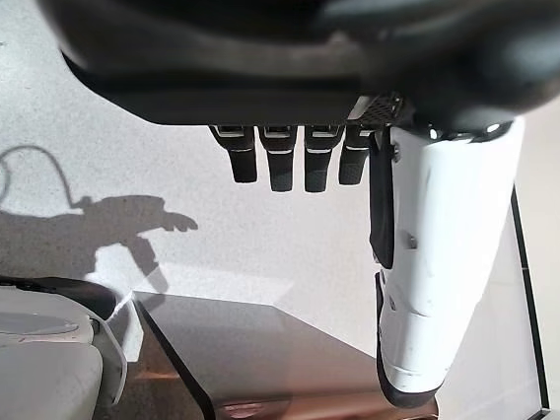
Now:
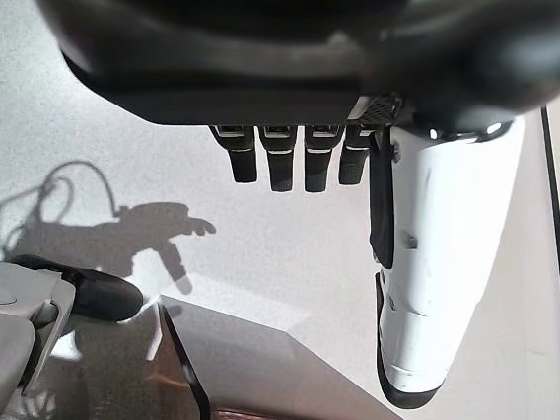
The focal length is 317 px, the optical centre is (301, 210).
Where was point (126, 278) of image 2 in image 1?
[90, 276]
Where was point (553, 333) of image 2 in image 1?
[513, 264]
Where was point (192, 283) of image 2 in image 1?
[167, 274]
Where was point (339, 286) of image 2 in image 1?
[318, 252]
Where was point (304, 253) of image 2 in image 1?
[279, 225]
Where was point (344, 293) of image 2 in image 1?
[324, 258]
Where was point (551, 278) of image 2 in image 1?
[508, 214]
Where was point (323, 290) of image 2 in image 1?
[303, 258]
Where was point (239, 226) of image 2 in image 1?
[207, 207]
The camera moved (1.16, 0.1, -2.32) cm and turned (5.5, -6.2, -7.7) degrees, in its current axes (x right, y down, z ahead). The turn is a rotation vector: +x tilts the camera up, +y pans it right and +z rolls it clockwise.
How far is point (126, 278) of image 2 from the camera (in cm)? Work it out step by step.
In image 1: (90, 276)
Lens distortion: small
With the camera's turn undone = (90, 276) rotated by (-5.5, 6.2, 7.7) degrees = (124, 277)
Shift in x = 124 - 126 = -2 px, too small to triangulate
Depth by eye: about 52.5 cm
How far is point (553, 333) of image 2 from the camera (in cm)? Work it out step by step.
In image 1: (513, 264)
Lens distortion: small
With the camera's turn undone = (513, 264) rotated by (-5.5, 6.2, 7.7) degrees = (561, 336)
Shift in x = 561 - 553 = 8 px, too small to triangulate
Depth by eye: about 134.7 cm
